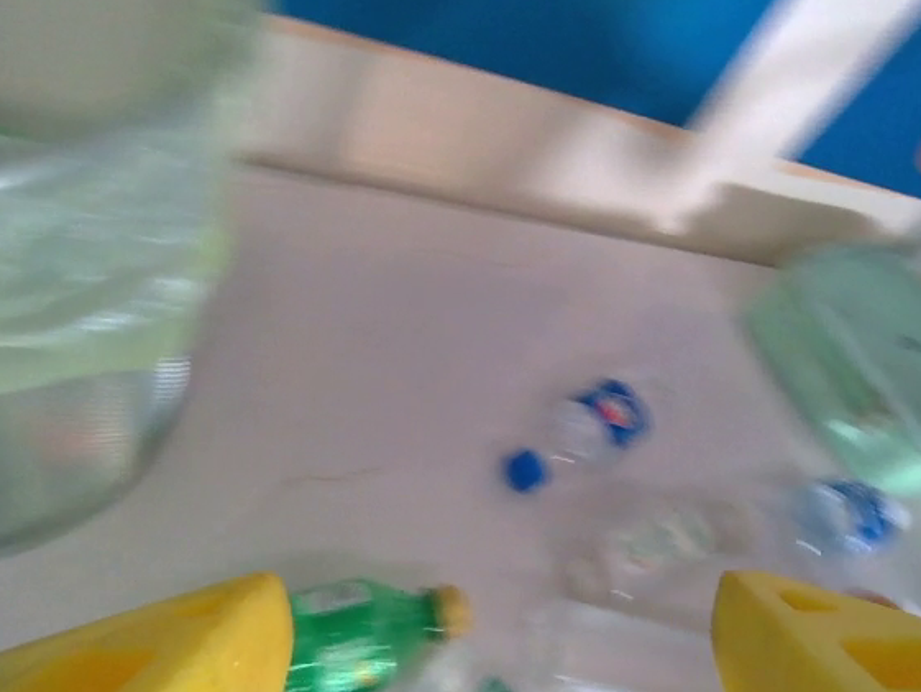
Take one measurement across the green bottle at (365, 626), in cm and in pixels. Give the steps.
Real span ~ 5.7 cm
Opposite edges: (353, 579), (381, 687)
Apparent span = sqrt((381 - 353)**2 + (687 - 579)**2) = 112 px
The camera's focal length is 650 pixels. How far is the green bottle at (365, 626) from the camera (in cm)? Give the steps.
Distance = focal length * real span / apparent span = 650 * 5.7 / 112 = 33.1 cm
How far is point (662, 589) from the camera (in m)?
0.457
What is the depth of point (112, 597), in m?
0.351
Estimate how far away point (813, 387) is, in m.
0.634
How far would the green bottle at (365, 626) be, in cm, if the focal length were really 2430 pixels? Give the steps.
Distance = focal length * real span / apparent span = 2430 * 5.7 / 112 = 123.7 cm
